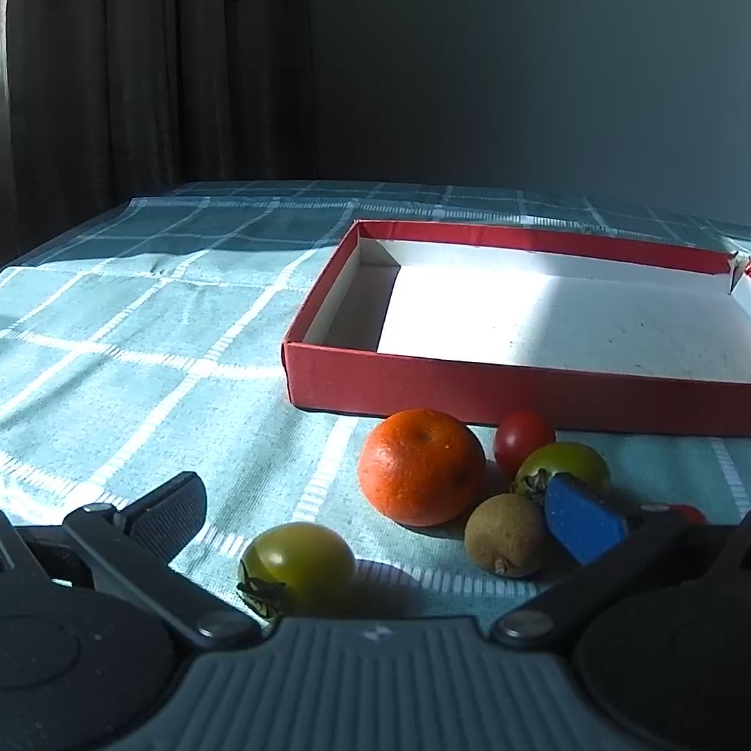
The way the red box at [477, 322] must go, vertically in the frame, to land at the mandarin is down.
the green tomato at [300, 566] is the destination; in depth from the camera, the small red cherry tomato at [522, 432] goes closer
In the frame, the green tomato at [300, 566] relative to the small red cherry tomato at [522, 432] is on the left.
